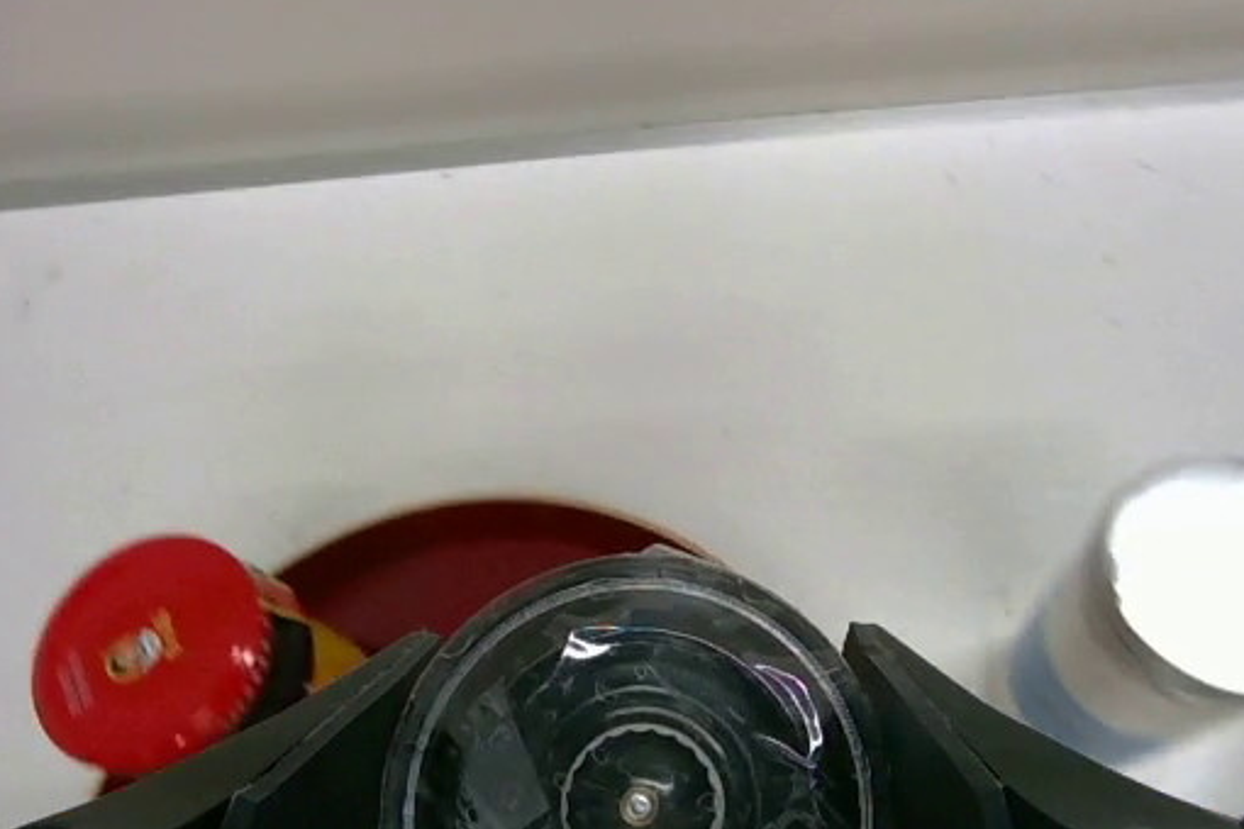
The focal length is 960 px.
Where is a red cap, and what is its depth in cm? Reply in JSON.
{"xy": [154, 647], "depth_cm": 25.5}
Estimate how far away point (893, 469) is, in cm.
39.9
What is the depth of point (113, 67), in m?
0.474
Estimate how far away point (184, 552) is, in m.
0.264
